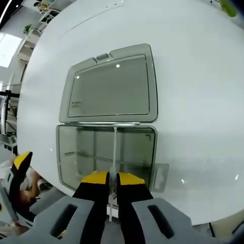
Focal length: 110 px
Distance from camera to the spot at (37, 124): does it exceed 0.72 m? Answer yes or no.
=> no
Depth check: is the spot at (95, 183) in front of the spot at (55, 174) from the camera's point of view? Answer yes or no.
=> yes
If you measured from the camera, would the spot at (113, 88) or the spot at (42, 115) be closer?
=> the spot at (113, 88)
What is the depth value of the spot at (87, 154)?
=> 0.191 m
